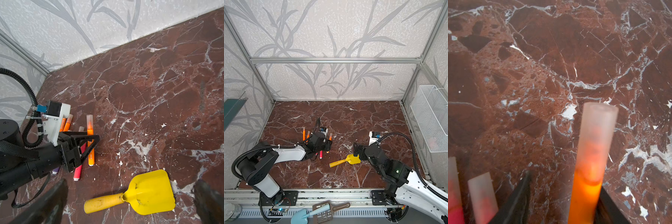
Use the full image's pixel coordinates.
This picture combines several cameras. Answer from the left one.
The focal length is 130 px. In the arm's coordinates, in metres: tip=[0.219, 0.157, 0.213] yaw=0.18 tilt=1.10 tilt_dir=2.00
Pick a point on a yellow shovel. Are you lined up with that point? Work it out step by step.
Yellow shovel: at (148, 190)
Spot straight below the gripper: (172, 193)
Error right in the picture ~ -0.042 m
Error up in the picture ~ 0.006 m
Picture right, in the arm's axes = (cos(yaw), sin(yaw)) = (cos(0.18), sin(0.18)) = (0.984, 0.179)
Picture up, in the arm's axes = (-sin(yaw), cos(yaw)) = (-0.179, 0.984)
Move = error right * picture right + error up * picture up = -0.042 * (0.984, 0.179) + 0.006 * (-0.179, 0.984) = (-0.042, -0.002) m
New position = tip + move = (0.219, 0.157) + (-0.042, -0.002) = (0.177, 0.155) m
Length of the move = sqrt((-0.042)**2 + (-0.002)**2) = 0.042 m
Lined up (within 0.02 m)? 0.042 >= 0.02, so no
